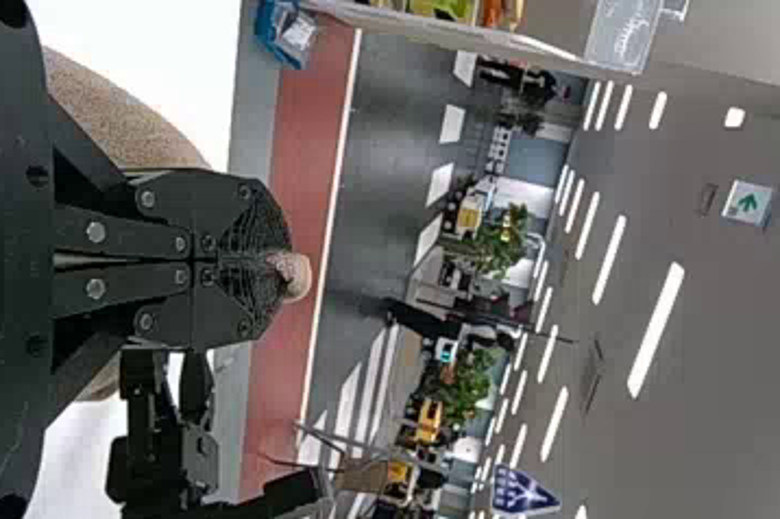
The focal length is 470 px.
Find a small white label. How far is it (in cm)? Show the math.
Position in the image: (748, 201)
Opposite edges: (728, 198), (770, 208)
Size in the image = sqrt((770 - 728)^2 + (208 - 198)^2) = 43 px
Real size ≈ 24.8 cm
Distance from the camera = focal length * real size / size in the image = 470 * 24.8 / 43 = 271.1 cm
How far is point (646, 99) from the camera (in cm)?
679.6
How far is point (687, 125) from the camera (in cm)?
475.9
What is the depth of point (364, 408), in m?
6.001
